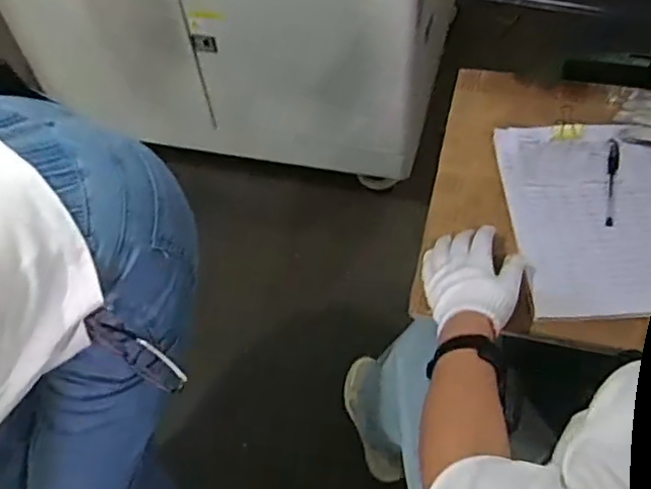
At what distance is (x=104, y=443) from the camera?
63.1 centimetres

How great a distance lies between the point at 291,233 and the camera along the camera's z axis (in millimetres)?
1533

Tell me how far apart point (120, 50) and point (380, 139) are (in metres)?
0.61

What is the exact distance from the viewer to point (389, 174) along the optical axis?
1.49 metres

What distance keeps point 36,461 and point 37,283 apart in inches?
9.44

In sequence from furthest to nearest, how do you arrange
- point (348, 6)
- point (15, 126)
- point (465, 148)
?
point (348, 6) > point (465, 148) > point (15, 126)

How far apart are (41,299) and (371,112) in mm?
1000

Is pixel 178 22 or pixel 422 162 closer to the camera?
pixel 178 22

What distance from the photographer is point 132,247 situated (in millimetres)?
559

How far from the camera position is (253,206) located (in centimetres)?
152.5

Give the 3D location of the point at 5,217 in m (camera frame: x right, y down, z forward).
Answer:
(-0.256, -0.021, 0.482)

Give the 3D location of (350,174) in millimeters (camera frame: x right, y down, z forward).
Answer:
(63, -177, 1522)

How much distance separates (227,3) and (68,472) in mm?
928

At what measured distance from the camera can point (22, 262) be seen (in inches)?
19.20

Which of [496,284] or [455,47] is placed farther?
[455,47]

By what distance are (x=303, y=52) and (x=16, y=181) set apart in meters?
0.88

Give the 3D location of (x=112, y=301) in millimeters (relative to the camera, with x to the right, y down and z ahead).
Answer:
(-198, 53, 561)

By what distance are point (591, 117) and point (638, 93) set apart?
80 millimetres

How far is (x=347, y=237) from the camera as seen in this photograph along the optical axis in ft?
5.05

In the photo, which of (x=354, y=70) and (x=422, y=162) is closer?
(x=354, y=70)

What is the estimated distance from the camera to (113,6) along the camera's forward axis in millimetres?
1210

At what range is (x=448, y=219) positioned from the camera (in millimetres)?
768

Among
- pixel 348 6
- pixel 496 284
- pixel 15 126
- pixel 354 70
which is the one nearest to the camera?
pixel 15 126
